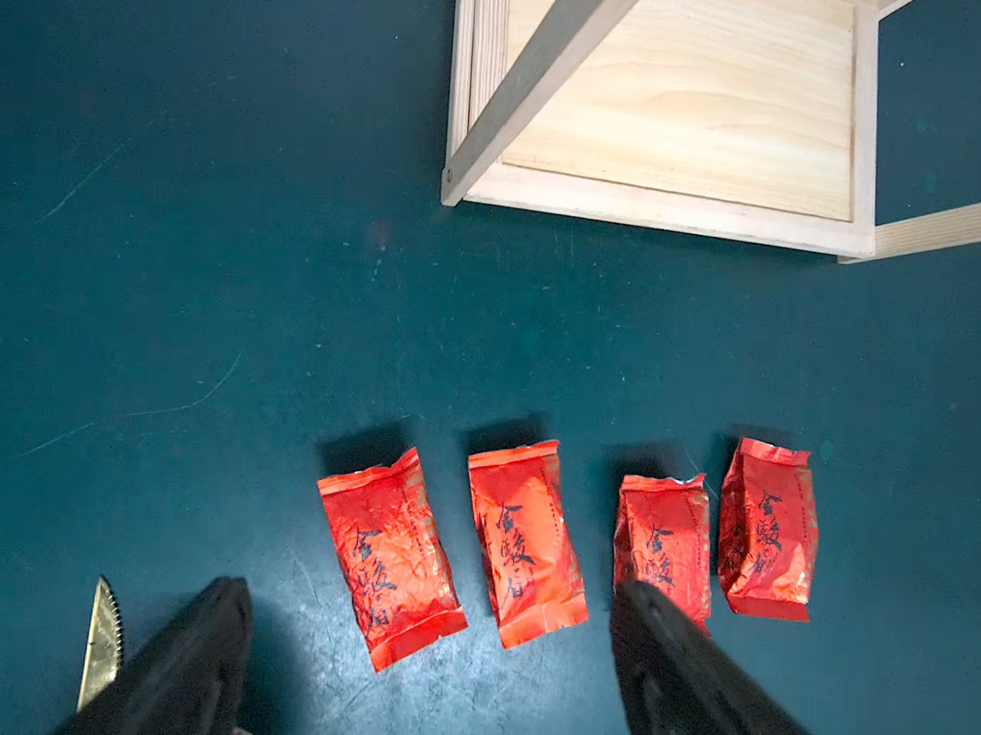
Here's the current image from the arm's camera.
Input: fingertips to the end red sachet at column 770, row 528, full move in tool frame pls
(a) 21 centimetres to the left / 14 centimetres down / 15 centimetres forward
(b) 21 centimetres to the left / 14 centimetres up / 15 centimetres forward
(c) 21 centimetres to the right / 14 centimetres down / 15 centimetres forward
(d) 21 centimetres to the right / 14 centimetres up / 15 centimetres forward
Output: c
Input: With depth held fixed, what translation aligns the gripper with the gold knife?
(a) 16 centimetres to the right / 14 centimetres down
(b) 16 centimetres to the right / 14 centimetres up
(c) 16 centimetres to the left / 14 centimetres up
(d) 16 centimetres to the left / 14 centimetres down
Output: d
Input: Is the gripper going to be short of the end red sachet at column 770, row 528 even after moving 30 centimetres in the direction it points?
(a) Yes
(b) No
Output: b
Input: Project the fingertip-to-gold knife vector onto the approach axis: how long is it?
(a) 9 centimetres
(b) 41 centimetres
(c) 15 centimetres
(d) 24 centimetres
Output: a
